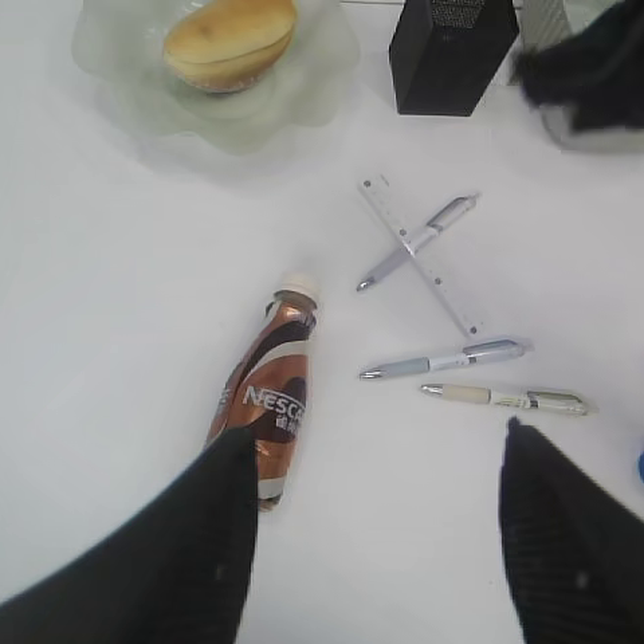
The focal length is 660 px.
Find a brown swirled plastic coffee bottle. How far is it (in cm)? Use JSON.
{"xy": [264, 395], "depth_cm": 43.0}
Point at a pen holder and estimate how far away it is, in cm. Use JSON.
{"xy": [450, 47], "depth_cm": 52.4}
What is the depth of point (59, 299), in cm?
47.8
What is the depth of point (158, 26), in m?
0.56
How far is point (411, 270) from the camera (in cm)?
55.0
